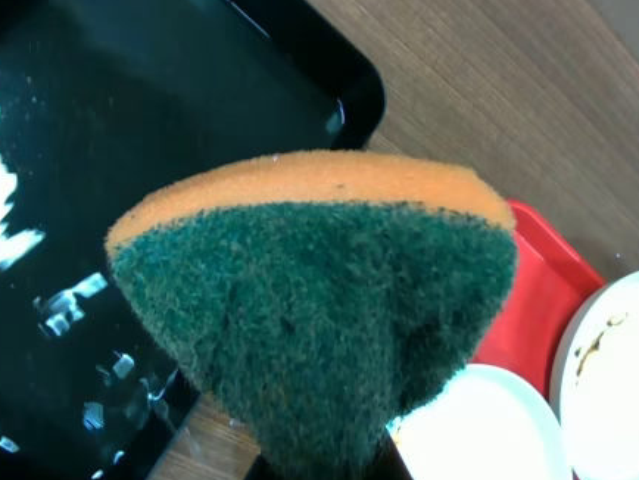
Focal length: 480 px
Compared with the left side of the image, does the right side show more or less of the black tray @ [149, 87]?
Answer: less
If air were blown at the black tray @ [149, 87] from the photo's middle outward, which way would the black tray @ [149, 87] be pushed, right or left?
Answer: left
